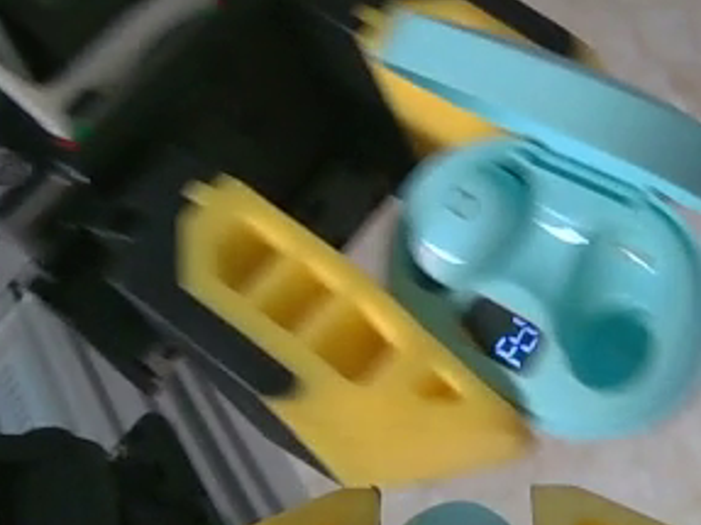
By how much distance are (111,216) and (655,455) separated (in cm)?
34.2

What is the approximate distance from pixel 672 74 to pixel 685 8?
0.043m

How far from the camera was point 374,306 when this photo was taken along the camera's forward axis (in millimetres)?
154

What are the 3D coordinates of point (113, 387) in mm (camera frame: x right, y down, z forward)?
(-160, 84, 686)

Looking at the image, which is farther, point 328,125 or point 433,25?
point 328,125

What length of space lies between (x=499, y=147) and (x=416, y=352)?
36 millimetres

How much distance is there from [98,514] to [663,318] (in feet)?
1.358

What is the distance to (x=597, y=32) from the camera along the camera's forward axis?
546mm

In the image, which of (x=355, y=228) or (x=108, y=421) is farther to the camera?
(x=108, y=421)

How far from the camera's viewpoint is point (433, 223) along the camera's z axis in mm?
155

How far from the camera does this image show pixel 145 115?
173 millimetres

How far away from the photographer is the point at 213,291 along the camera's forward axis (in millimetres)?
155

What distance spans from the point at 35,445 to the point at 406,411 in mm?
389

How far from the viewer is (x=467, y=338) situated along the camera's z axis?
15.4 cm

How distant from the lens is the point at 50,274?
190 millimetres

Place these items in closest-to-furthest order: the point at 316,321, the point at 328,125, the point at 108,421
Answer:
the point at 316,321 → the point at 328,125 → the point at 108,421

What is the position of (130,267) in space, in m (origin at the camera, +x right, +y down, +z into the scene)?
(-0.035, 0.001, 0.160)

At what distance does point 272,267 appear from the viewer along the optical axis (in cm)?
15.9

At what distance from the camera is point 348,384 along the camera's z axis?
0.150 m

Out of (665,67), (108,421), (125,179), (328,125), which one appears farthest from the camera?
(108,421)

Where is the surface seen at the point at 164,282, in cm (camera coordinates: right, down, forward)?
(-2.9, 0.3, 15.8)
